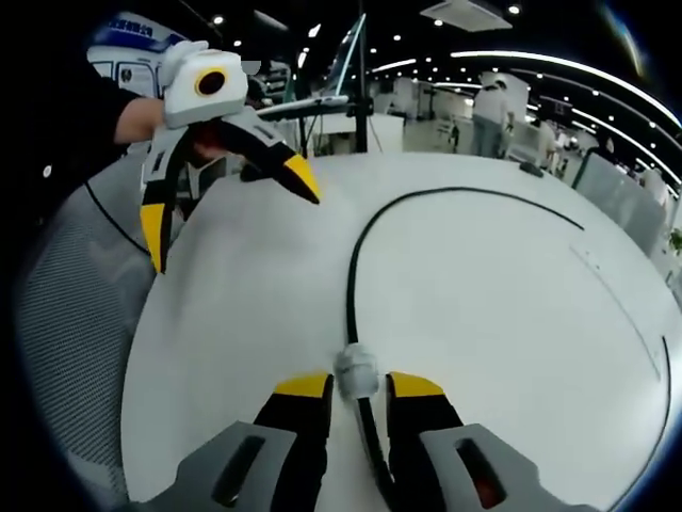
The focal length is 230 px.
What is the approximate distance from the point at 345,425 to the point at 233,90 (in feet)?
0.856

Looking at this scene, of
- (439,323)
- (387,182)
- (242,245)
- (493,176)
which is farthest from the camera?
(493,176)

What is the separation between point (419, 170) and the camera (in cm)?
44.3

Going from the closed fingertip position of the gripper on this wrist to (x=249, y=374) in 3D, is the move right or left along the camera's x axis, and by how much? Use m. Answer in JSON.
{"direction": "left", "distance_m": 0.071}

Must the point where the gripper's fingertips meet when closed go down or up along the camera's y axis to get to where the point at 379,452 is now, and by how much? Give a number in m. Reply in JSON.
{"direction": "down", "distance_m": 0.038}

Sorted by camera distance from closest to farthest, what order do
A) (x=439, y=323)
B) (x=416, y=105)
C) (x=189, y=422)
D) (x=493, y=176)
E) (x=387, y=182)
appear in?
(x=189, y=422)
(x=439, y=323)
(x=387, y=182)
(x=493, y=176)
(x=416, y=105)

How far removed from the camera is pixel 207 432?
9.2cm

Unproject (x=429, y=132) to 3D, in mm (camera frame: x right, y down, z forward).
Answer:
(1625, -2668, 3815)

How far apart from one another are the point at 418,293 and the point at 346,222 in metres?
0.132

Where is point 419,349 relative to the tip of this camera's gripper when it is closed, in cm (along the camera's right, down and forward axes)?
(4.4, -0.3, 1.8)

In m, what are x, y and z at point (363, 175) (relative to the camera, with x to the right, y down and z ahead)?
(0.027, -0.168, 0.404)

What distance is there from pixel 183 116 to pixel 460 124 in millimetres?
4105

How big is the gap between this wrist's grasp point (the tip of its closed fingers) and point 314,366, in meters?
0.029

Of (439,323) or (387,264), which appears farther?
(387,264)

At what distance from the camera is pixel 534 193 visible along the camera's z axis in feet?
1.320

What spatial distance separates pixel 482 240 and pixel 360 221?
153 mm

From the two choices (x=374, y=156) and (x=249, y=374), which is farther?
(x=374, y=156)

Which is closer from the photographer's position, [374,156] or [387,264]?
[387,264]

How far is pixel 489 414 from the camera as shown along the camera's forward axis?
10.0cm

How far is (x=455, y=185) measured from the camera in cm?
38.0

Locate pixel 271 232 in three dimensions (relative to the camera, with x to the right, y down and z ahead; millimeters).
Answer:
(-95, -39, 260)

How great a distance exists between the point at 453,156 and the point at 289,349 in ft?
2.257

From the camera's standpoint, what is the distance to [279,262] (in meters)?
0.216

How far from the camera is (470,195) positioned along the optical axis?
1.134 feet

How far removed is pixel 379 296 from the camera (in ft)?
0.597

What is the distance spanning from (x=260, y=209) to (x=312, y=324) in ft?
0.721

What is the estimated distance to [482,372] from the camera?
124 mm
